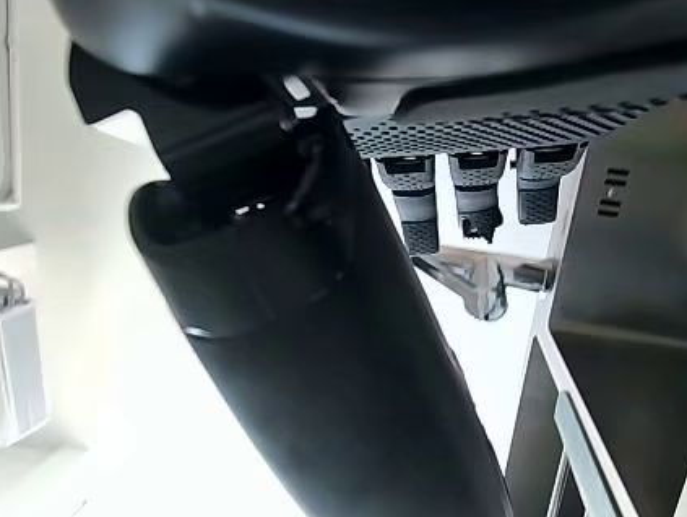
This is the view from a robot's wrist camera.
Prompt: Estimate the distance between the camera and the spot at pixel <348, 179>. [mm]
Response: 67

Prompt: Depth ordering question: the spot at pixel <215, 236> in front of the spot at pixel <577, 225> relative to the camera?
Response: Yes

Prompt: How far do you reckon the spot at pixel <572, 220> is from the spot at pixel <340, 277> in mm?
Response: 436

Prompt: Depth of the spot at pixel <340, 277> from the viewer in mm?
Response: 67

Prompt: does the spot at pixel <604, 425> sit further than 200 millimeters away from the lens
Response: Yes

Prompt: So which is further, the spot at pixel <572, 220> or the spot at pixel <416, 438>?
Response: spot at pixel <572, 220>

